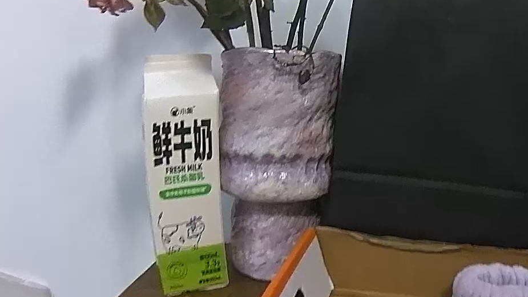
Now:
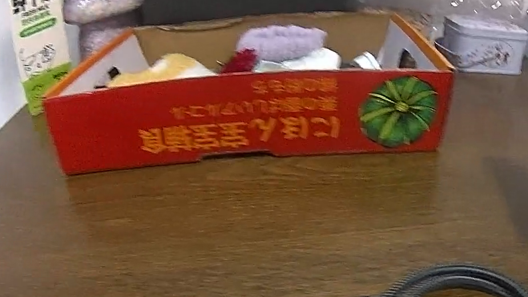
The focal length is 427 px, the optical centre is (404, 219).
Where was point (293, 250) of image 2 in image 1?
out of view
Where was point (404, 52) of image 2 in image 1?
out of view
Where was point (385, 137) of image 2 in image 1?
out of view
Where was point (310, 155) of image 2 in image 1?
out of view
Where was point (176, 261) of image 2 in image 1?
out of view
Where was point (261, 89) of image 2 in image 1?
out of view
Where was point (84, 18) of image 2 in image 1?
[249, 195]
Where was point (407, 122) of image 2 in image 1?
out of view
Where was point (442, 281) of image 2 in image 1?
out of view
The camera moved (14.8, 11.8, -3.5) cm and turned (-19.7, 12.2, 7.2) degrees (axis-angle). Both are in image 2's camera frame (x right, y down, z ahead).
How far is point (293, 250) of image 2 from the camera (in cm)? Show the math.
Same point in image 1: out of view, so can't triangulate
Depth ≈ 23.8 cm
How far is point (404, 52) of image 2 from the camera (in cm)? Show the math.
Same point in image 1: out of view, so can't triangulate
Depth ≈ 41.7 cm
